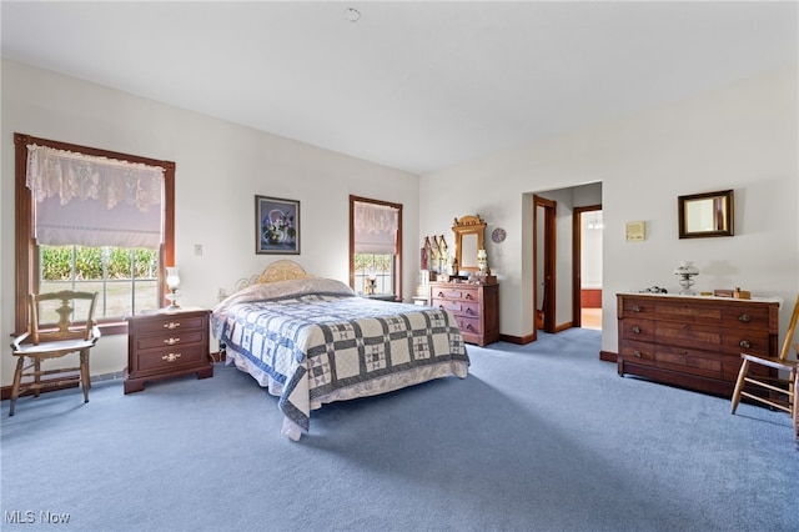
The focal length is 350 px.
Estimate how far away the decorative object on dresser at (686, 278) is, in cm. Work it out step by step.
Edges: (687, 261), (686, 295)
Real span ≈ 34.1 cm
Span in the image = √((687 - 686)² + (295 - 261)²) = 34 px
Distance = focal length · real span / span in the image = 350 · 34.1 / 34 = 351.0 cm
